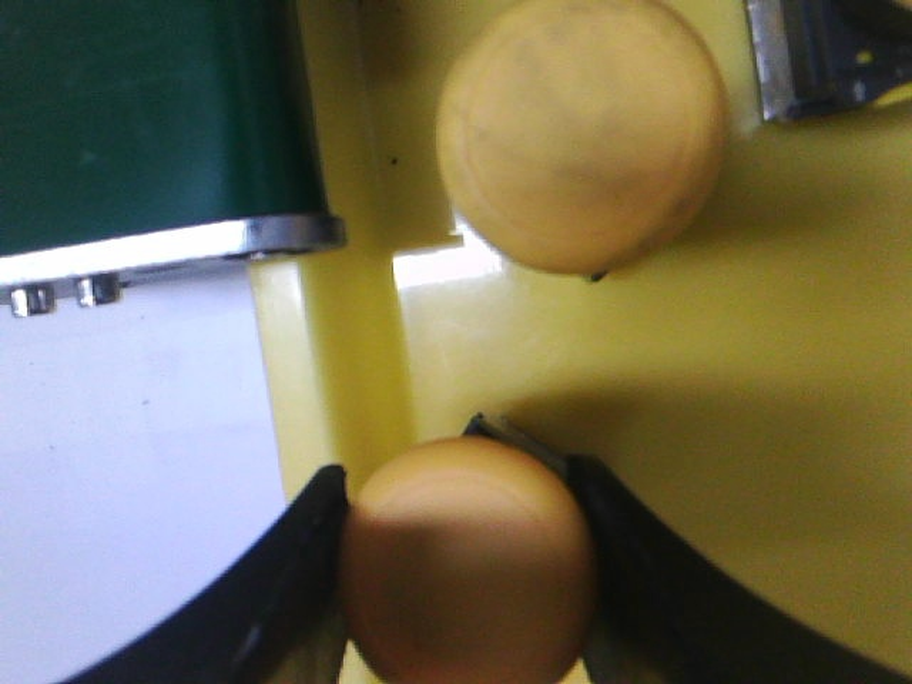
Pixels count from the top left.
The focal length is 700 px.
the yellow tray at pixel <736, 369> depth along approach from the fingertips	5 cm
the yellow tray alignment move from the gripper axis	right 6 cm, up 0 cm
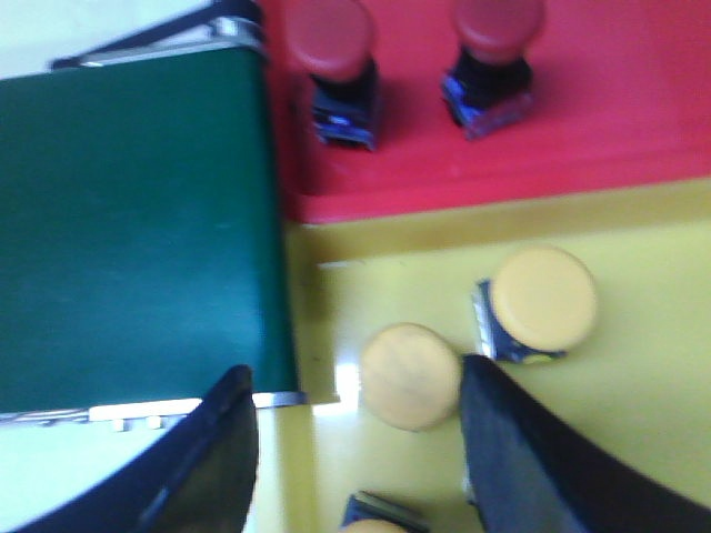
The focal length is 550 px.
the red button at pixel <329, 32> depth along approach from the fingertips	15 cm
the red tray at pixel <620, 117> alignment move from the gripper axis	right 14 cm, up 4 cm
